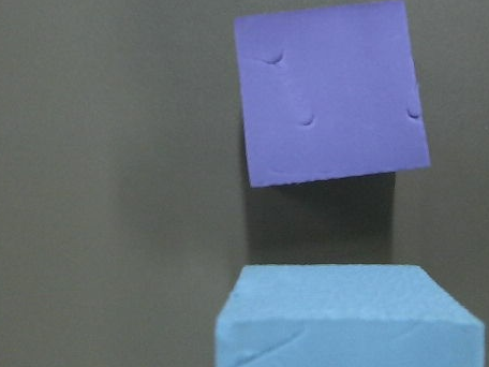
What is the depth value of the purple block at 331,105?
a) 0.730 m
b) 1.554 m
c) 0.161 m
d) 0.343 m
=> c
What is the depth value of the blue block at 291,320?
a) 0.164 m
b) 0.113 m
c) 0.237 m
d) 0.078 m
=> b
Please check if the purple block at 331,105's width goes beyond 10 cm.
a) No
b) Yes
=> a
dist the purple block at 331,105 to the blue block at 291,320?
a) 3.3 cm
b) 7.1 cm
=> b
